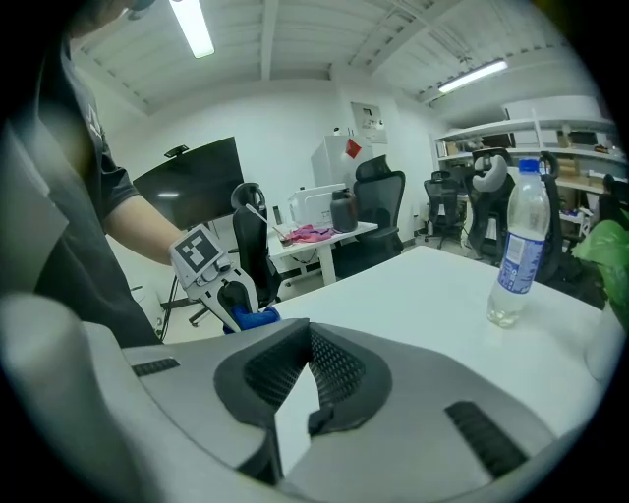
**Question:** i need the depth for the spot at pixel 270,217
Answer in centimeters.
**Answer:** It's about 165.9cm away.

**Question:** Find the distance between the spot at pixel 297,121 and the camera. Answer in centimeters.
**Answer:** Looks like 145.0cm.

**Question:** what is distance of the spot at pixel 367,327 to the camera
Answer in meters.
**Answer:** Depth: 0.222m.

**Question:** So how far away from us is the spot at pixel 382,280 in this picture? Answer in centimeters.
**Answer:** Maybe 33.3cm.

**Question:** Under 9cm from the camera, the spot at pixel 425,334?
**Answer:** nope

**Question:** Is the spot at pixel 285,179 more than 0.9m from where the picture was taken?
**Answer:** yep

